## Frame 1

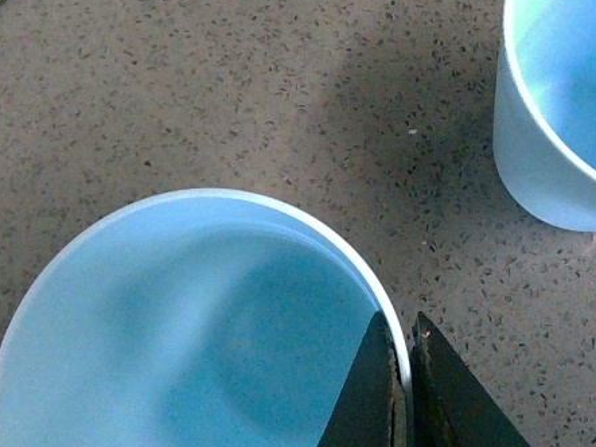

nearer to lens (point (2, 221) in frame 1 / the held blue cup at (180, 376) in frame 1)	the held blue cup at (180, 376) in frame 1
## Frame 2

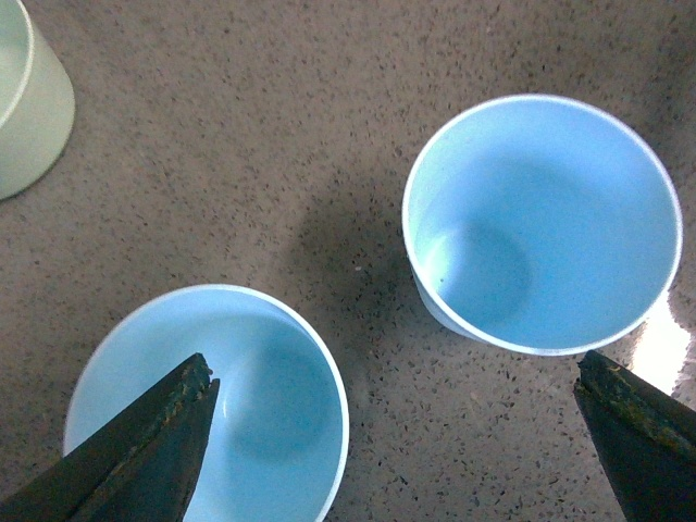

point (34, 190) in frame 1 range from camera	215 mm
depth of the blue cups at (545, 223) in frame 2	176 mm
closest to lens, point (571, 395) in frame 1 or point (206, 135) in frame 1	point (571, 395) in frame 1
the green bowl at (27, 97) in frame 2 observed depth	198 mm
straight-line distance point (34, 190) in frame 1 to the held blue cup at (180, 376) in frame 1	107 mm
